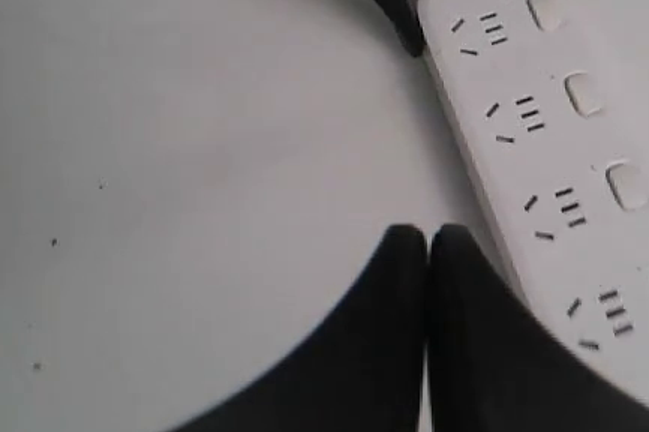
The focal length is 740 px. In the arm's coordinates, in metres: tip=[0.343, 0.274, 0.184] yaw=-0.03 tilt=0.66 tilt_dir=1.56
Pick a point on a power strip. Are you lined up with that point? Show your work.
Power strip: at (601, 267)
Going straight down, the gripper lands at: (416, 333)
Error right in the picture ≈ 0.072 m
Error up in the picture ≈ 0.025 m
Picture right, in the arm's axes = (cos(yaw), sin(yaw)) = (cos(-0.03), sin(-0.03)) = (1.000, -0.030)
Picture up, in the arm's axes = (-sin(yaw), cos(yaw)) = (0.030, 1.000)
Move = error right × picture right + error up × picture up = 0.072 × (1.000, -0.030) + 0.025 × (0.030, 1.000) = (0.073, 0.023) m
New position = tip + move = (0.343, 0.274) + (0.073, 0.023) = (0.416, 0.297) m
Distance to move = √(0.073² + 0.023²) = 0.077 m
Lined up (within 0.02 m)? 0.077 ≥ 0.02, so no
